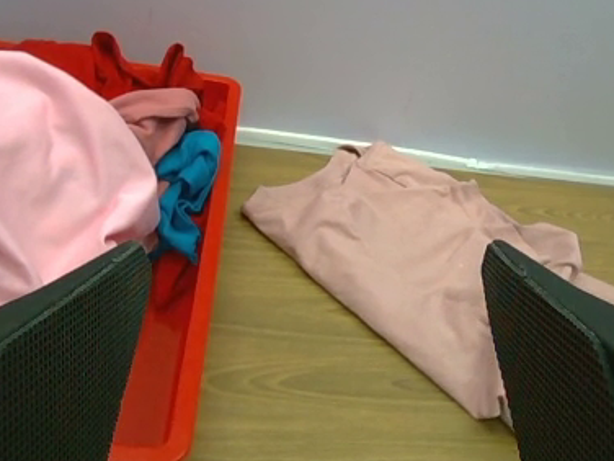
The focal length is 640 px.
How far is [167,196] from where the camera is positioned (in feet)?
1.81

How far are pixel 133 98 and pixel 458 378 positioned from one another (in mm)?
363

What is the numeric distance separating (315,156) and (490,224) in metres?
0.21

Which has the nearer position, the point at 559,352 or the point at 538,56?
the point at 559,352

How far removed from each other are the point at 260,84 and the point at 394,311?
0.31 metres

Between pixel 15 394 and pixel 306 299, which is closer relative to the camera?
pixel 15 394

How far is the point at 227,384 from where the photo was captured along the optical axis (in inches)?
20.35

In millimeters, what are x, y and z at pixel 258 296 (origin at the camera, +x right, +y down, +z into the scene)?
(-42, 58, 584)

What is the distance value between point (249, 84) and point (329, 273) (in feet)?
0.86

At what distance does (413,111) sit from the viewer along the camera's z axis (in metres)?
0.76

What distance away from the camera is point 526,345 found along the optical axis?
120 millimetres

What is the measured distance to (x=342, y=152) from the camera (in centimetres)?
75.2

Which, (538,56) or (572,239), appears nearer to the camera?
(572,239)

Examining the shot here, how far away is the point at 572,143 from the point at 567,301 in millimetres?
772

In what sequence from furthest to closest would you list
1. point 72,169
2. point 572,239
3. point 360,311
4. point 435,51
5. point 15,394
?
point 435,51, point 572,239, point 360,311, point 72,169, point 15,394

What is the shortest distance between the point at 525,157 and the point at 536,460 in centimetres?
75.5

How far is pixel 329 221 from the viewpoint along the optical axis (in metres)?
0.63

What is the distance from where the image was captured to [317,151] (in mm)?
772

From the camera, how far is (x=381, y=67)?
72.0cm

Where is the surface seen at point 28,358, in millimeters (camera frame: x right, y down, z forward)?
(-41, 19, 98)

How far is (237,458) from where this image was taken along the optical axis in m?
0.47

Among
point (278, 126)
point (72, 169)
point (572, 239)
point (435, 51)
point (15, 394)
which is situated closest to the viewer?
point (15, 394)

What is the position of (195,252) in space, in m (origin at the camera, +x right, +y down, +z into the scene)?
(-0.091, 0.017, 0.534)
